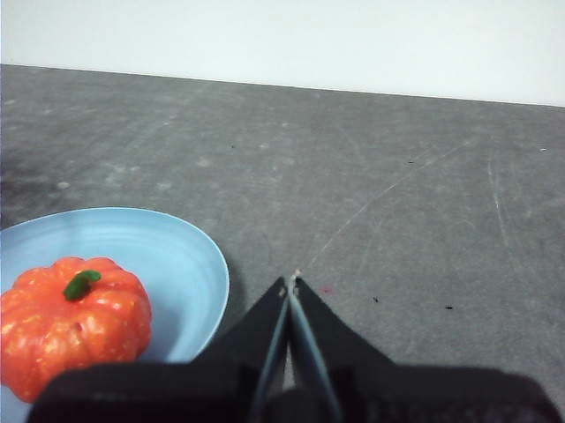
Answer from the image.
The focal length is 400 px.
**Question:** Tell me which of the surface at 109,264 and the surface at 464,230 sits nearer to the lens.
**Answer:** surface at 109,264

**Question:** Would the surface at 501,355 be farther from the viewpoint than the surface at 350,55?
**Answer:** no

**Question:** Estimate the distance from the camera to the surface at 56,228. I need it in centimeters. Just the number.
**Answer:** 32.1

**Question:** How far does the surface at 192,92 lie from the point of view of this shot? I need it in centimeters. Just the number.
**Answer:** 69.2

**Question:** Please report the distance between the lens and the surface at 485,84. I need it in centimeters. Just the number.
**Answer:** 71.3

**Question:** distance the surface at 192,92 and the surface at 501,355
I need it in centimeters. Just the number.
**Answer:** 60.8

